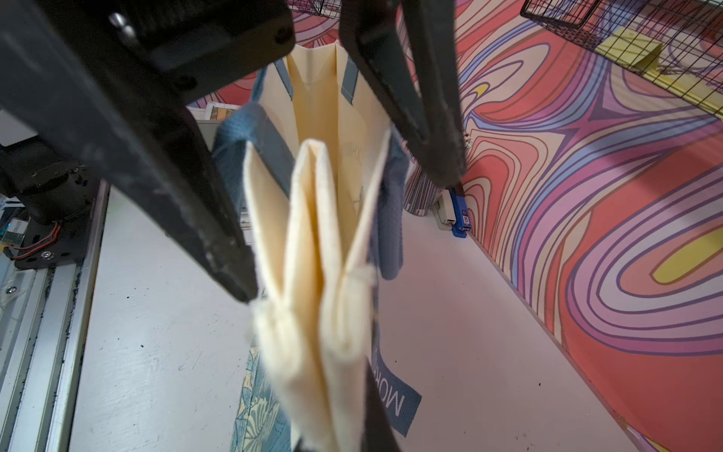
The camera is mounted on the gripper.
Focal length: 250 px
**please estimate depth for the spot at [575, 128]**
44.9 centimeters

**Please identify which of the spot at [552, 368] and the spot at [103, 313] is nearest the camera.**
The spot at [103, 313]

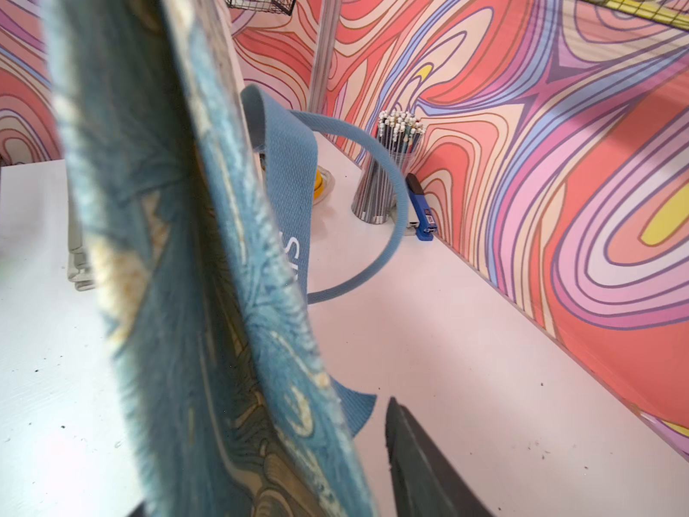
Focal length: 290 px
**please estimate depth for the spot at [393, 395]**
38.6 centimeters

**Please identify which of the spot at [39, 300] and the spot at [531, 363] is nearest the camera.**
The spot at [39, 300]

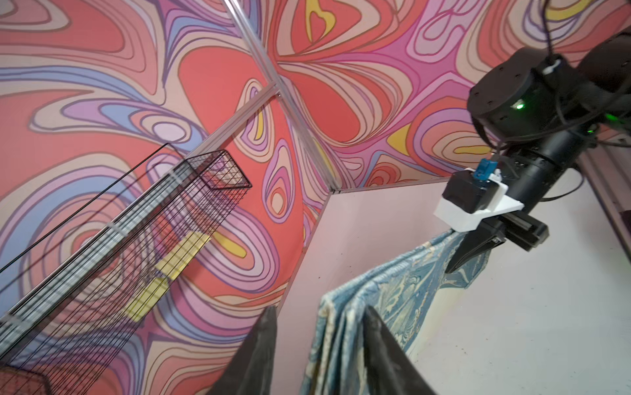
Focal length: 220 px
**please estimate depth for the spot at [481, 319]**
41.9 centimeters

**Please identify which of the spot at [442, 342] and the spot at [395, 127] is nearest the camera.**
The spot at [442, 342]

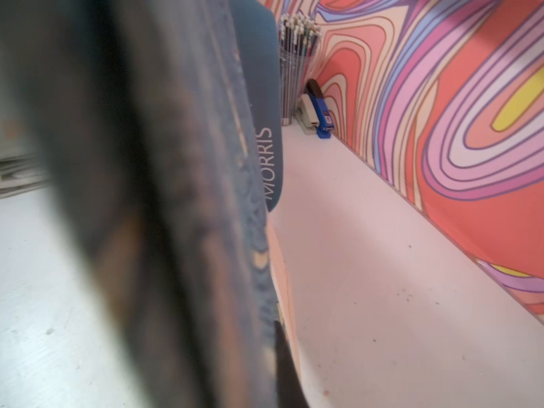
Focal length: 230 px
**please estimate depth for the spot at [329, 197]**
46.6 centimeters

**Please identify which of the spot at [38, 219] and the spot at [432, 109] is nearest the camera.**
The spot at [38, 219]

